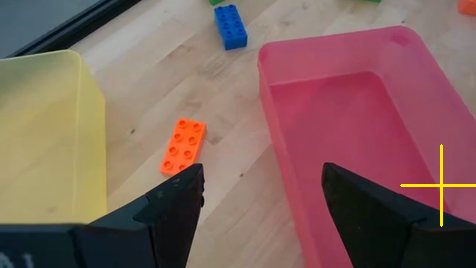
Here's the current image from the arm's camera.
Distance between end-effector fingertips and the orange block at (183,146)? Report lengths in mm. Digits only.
161
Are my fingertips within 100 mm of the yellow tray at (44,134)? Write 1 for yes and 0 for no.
0
